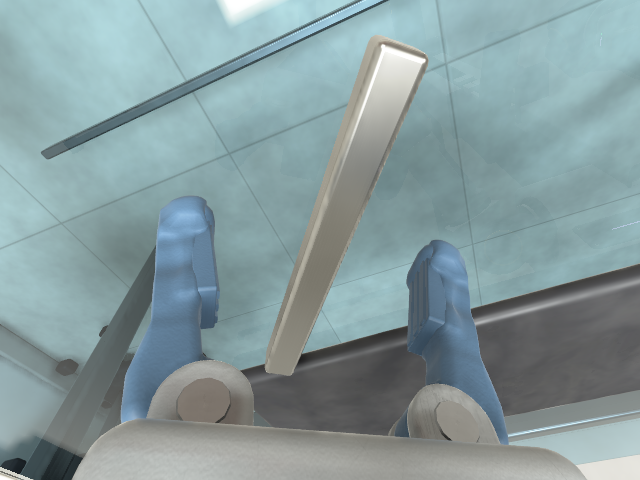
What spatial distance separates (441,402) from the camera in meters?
0.070

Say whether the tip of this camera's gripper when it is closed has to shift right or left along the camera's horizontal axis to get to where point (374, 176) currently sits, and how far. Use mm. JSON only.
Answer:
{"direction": "right", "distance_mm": 21}

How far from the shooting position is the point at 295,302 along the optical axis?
16.2 cm

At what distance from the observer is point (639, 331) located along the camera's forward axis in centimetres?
19.4

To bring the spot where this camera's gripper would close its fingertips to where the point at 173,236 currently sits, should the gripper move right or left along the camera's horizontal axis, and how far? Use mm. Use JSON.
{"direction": "left", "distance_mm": 41}

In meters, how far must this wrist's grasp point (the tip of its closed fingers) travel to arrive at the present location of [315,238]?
0.017

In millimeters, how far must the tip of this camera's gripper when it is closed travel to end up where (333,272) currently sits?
32

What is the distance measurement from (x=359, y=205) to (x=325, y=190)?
1.5cm

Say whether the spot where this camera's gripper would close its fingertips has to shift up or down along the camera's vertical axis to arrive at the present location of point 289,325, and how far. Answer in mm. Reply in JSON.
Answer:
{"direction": "down", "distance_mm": 43}

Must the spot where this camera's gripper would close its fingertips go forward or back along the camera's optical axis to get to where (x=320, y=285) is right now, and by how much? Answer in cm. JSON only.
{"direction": "forward", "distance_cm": 3.3}

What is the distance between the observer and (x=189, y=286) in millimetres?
81

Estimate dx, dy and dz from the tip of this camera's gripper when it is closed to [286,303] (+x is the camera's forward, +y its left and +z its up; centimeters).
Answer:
(4.4, 1.6, -3.1)

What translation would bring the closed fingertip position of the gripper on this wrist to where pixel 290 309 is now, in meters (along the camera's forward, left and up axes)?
(0.042, 0.014, -0.034)

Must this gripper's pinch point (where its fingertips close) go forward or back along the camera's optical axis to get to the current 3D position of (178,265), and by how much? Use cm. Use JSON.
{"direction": "back", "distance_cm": 3.5}

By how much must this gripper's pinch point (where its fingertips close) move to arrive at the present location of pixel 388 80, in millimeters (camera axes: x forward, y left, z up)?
(-19, -22, 50)

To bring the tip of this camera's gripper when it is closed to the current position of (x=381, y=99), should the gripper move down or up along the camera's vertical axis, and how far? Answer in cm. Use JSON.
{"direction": "up", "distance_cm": 4.6}

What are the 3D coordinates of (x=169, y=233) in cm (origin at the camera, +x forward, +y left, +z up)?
(9.5, 4.3, 0.2)

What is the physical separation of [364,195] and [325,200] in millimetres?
15

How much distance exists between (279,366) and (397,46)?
16.9 centimetres

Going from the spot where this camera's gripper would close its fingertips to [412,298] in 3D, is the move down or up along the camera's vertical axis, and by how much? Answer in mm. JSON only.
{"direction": "down", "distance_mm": 19}
